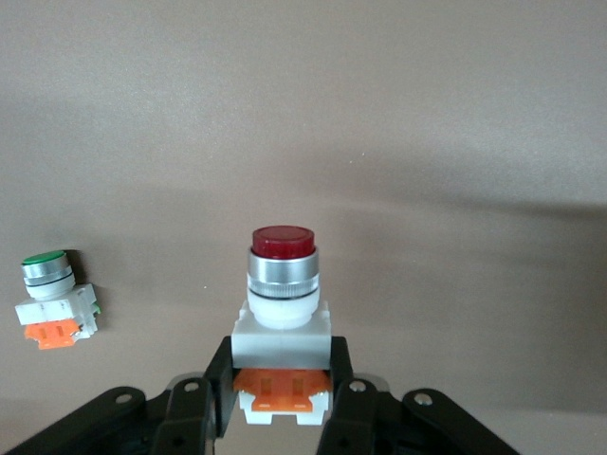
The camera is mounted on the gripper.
What distance is there between the red button near [281, 303] and the point at [82, 22]? Round it. Say it as you would aloud.

twenty-two centimetres

What distance separates the red button near [281, 303] from the camera? Round it. Say it as you would aloud.

thirteen centimetres

What's the depth of the green button near [53, 300] in this frame? Round it. Say it as you would aloud.

twenty-four centimetres

How far from the camera would you say the point at [306, 299] is? Round it. Say it as you would aloud.

fourteen centimetres

How far into the scene is the point at [514, 84], counting from the camera? Round it. Say it as you would aloud.

twenty-four centimetres

how about the point at [82, 22], is it farther than 30 centimetres from the camera

no

How much more distant than the point at [550, 95] is the point at [495, 374]? Round it. Say it as you would aloud.

five centimetres

what depth is the point at [497, 381] at
Round it. Say it as you would aloud.

twenty-nine centimetres

